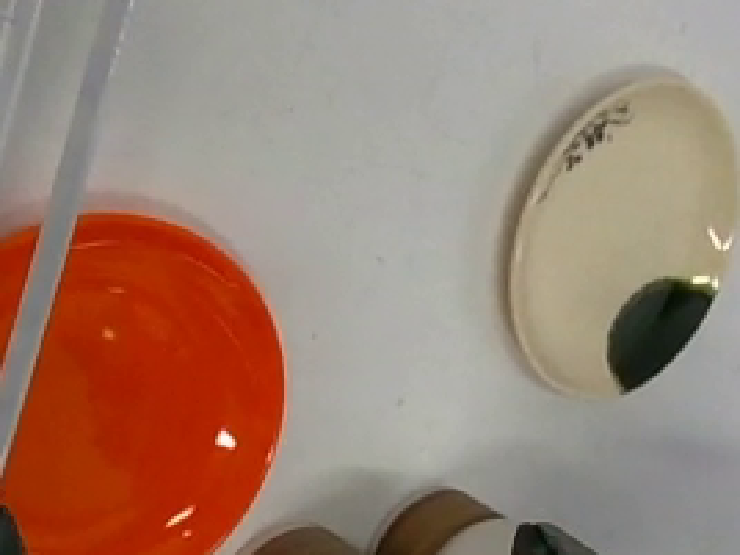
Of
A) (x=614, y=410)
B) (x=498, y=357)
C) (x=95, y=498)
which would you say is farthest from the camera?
(x=614, y=410)

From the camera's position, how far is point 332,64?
41.2 cm

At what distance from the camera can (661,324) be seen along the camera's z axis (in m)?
0.552

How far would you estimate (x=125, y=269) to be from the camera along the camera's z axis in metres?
0.366

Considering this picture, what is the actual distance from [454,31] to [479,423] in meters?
0.179

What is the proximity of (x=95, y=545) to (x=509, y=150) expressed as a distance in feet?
0.782

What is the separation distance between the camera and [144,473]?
0.396m

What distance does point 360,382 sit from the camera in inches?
18.07

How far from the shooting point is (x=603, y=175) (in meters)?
0.510

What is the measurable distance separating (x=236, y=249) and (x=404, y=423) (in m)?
0.125

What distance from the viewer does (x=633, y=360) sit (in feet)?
1.792

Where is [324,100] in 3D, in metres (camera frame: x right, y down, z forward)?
(-0.017, -0.065, 0.413)

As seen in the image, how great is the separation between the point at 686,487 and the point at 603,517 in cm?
7.0

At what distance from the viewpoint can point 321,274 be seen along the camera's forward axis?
1.419 feet

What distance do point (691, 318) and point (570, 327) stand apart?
0.250 feet

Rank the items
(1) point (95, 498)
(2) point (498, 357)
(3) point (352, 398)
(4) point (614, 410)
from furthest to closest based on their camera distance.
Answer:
1. (4) point (614, 410)
2. (2) point (498, 357)
3. (3) point (352, 398)
4. (1) point (95, 498)

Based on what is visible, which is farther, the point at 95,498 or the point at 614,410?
the point at 614,410

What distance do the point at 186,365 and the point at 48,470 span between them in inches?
2.46

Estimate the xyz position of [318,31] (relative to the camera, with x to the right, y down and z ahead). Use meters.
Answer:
(-0.019, -0.088, 0.405)

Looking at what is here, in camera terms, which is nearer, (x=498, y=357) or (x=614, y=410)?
(x=498, y=357)

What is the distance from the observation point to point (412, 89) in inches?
17.20

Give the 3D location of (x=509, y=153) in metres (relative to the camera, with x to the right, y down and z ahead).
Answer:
(0.059, -0.052, 0.477)
